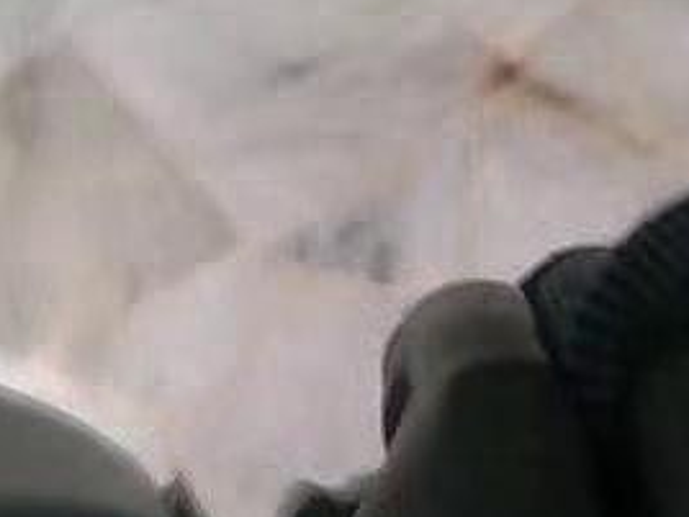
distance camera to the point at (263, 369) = 34.7 in.
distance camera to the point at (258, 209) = 37.9 in.
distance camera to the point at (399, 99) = 39.4 in.
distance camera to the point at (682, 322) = 2.7 in.
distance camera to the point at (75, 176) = 39.4 in.
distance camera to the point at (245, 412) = 34.0 in.
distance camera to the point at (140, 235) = 37.8 in.
